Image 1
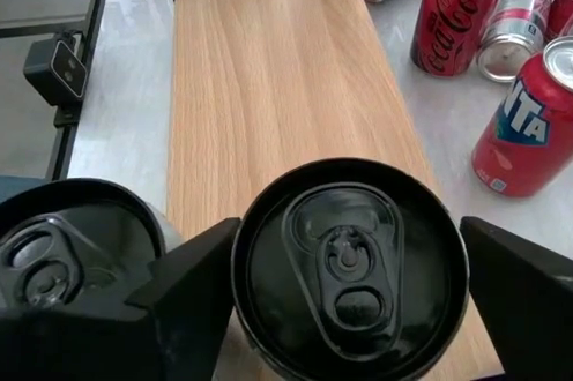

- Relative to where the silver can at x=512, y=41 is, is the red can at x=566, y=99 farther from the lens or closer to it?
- Closer.
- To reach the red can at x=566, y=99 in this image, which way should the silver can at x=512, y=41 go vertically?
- Down.
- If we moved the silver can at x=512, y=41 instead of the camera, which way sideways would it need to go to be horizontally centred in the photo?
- Left.
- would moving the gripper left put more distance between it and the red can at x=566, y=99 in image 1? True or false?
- True.
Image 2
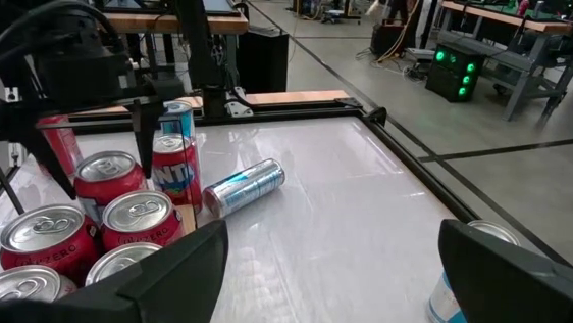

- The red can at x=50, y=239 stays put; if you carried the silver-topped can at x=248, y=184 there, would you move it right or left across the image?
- Left.
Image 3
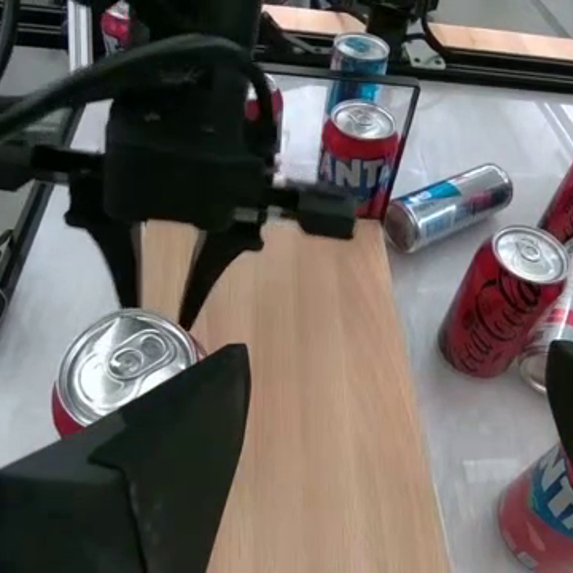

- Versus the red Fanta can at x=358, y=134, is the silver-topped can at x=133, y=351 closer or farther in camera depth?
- Closer.
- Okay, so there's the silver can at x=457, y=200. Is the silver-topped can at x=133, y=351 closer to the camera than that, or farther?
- Closer.
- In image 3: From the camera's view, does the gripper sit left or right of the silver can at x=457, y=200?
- Left.
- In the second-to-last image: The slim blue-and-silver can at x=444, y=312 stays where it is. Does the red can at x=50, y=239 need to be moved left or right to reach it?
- Right.
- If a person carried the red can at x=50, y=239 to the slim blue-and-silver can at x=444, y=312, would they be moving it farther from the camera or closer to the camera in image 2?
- Farther.
